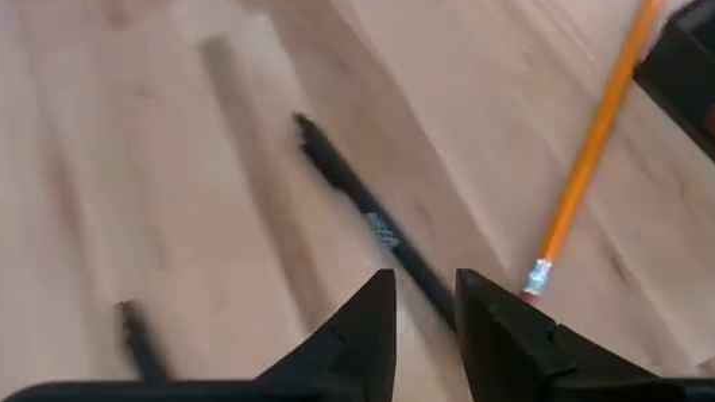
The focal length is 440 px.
[request] I'd like the distance from the camera to pixel [707, 99].
[reply] 0.154 m
[request] Estimate the distance between the camera and pixel [91, 93].
[reply] 0.257 m
[request] Seen from the camera, which is farther off, pixel [475, 363] or pixel [437, 189]?
[reply] pixel [437, 189]
